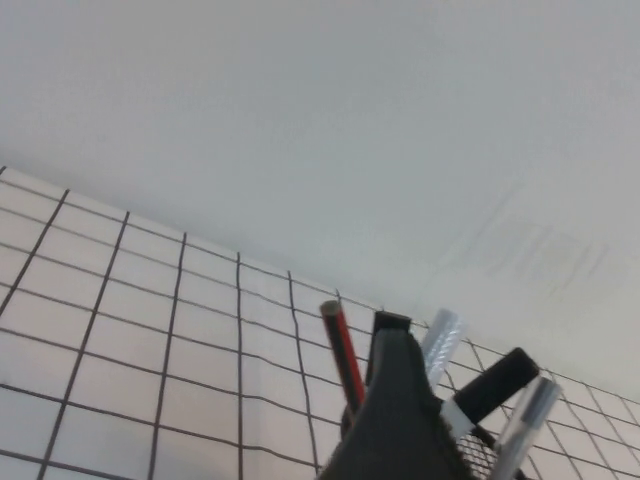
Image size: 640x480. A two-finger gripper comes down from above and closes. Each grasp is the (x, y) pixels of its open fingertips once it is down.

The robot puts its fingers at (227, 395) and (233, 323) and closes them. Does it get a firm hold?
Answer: No

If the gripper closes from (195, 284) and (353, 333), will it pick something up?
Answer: No

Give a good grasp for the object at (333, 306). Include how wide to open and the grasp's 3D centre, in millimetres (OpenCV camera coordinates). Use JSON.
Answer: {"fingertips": [[313, 359], [317, 412]], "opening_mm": 27, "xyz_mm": [0, 45, 202]}

